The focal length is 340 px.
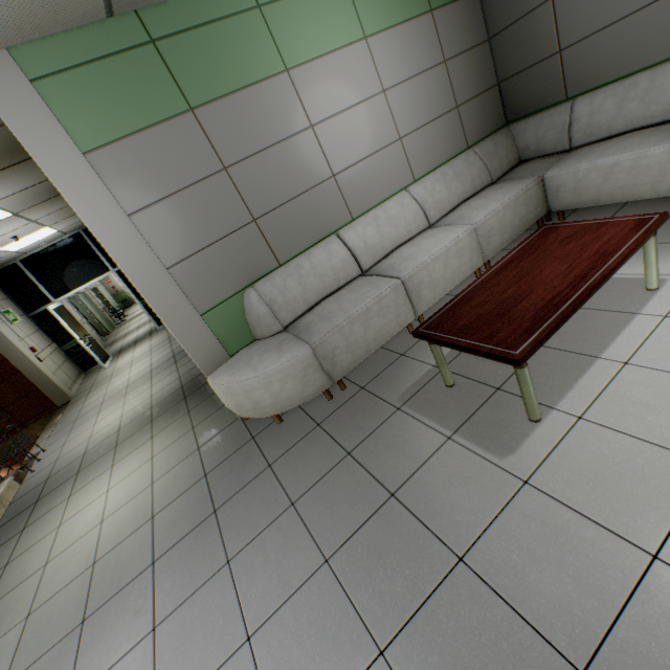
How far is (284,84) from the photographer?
124 inches

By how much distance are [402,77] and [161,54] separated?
2457 mm

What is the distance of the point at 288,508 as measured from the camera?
2229 millimetres

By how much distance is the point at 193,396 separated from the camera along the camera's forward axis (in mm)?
4598

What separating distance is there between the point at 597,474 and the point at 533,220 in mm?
3214

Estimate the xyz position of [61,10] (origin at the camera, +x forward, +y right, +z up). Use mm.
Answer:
(2197, -1796, 2125)

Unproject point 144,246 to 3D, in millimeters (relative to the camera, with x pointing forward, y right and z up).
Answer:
(2832, -1606, 748)

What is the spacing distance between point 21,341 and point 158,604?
821 centimetres

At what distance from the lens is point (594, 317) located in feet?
7.89

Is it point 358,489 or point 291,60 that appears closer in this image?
point 358,489

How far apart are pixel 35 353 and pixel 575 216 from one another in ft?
34.7

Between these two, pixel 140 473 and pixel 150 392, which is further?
pixel 150 392

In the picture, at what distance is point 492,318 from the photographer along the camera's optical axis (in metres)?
2.03

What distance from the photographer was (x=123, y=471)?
12.2 ft

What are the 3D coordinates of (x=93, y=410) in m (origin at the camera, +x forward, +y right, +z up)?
(6.19, -4.46, -1.40)

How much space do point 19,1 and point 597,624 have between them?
4.17 meters

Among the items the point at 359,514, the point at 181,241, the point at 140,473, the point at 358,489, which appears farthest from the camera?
the point at 140,473

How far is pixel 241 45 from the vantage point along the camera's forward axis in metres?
2.93

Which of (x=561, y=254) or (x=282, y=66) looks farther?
(x=282, y=66)

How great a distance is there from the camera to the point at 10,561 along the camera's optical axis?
3.22 meters

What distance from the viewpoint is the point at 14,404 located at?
24.0ft

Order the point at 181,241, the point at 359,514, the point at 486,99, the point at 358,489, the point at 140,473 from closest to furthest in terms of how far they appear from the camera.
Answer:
the point at 359,514 < the point at 358,489 < the point at 181,241 < the point at 140,473 < the point at 486,99

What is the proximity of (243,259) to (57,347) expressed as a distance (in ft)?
28.5
